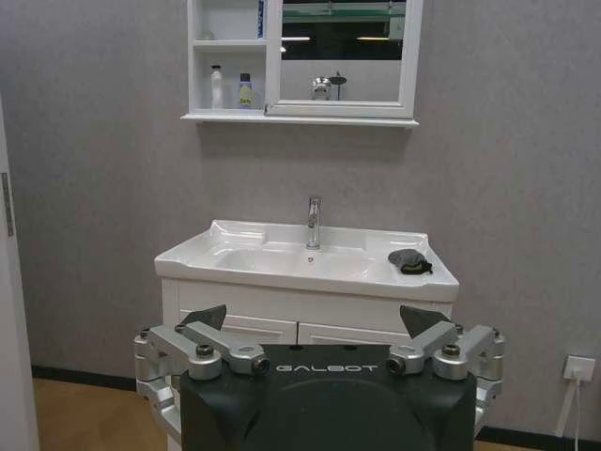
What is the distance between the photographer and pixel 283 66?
1215mm

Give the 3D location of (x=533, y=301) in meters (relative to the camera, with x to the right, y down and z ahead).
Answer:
(0.855, 0.261, 1.311)

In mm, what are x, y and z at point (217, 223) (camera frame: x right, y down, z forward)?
(-303, -21, 1414)

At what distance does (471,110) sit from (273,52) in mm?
691

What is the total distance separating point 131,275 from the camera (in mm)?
1550

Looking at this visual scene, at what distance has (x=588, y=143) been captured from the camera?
3.931 ft

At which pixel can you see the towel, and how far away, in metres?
(410, 262), 1.070 metres

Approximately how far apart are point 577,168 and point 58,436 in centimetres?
212.3

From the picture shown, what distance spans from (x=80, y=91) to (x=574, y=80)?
1771 millimetres

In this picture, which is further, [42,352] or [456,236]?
[42,352]

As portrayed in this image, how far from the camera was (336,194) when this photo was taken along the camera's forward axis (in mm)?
1353

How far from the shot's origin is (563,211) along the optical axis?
1245 mm

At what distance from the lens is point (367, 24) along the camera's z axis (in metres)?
1.157

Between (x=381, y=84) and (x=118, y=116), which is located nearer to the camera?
(x=381, y=84)

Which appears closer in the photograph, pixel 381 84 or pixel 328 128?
pixel 381 84

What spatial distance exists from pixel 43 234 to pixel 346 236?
1301 mm

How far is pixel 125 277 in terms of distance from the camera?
1556mm

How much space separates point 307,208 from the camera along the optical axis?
1379 millimetres
